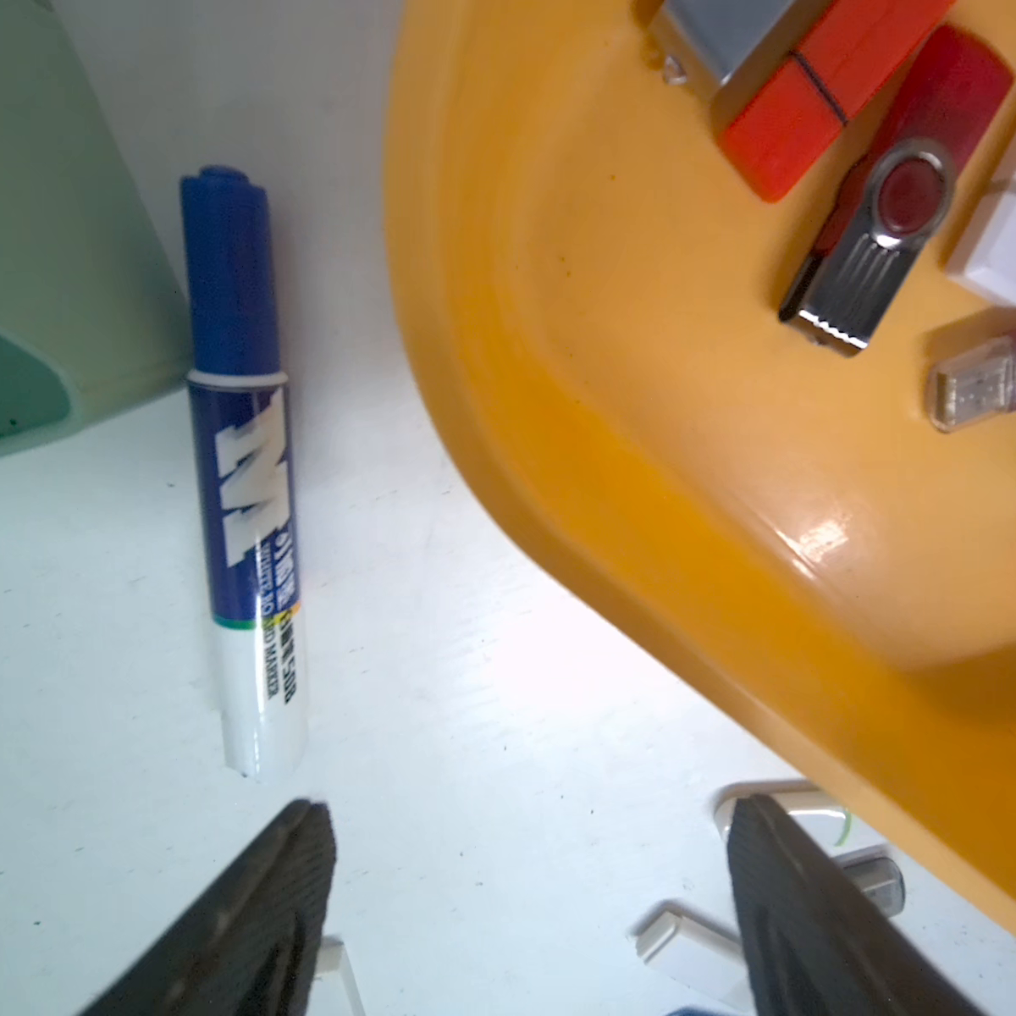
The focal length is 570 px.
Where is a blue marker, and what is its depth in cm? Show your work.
Pixel: (237, 383)
Edge pixels: (222, 168), (264, 777)
Size in pixels = √((264 - 222)² + (777 - 168)²) = 610 px
True size ≈ 12.5 cm
Distance from the camera = focal length · true size / size in pixels = 570 · 12.5 / 610 = 11.7 cm
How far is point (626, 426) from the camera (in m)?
0.131
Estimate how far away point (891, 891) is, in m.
0.195
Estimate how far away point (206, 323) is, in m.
0.107
